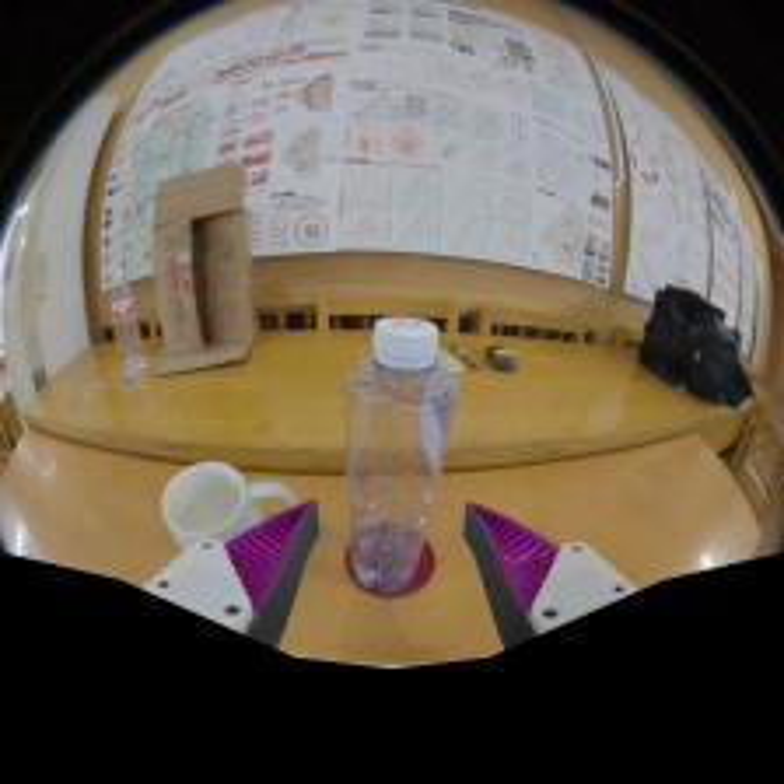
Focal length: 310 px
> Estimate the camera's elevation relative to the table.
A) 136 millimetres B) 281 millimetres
B)
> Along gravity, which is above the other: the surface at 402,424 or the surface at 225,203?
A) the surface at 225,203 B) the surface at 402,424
A)
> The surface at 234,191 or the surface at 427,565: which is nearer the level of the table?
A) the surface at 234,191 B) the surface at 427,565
B)
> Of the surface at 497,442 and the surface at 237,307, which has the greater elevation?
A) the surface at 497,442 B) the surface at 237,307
B)
